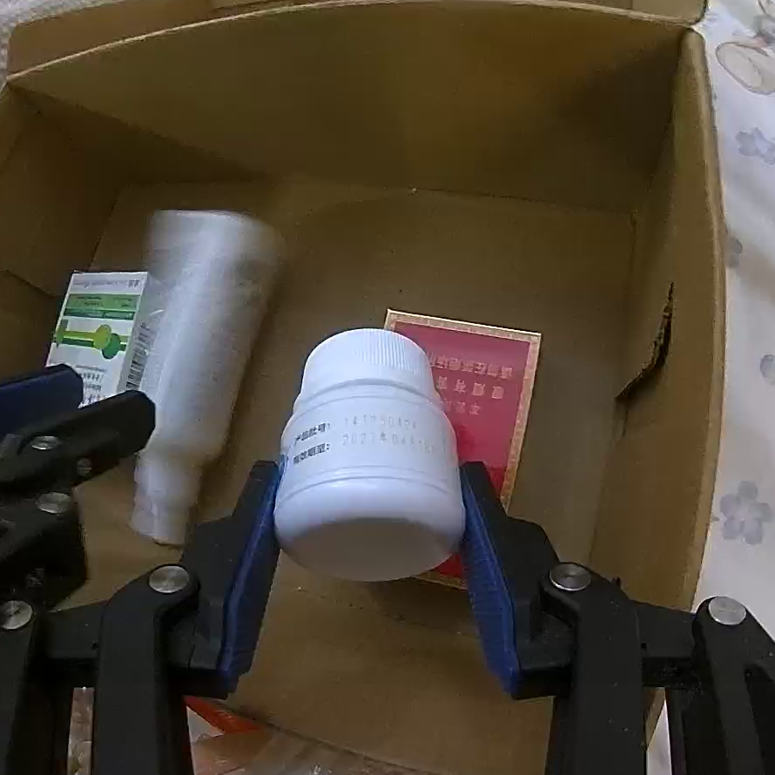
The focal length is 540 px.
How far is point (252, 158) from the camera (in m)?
0.230
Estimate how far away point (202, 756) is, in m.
0.127
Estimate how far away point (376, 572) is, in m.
0.109
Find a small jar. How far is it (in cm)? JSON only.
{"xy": [367, 466], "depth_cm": 9.8}
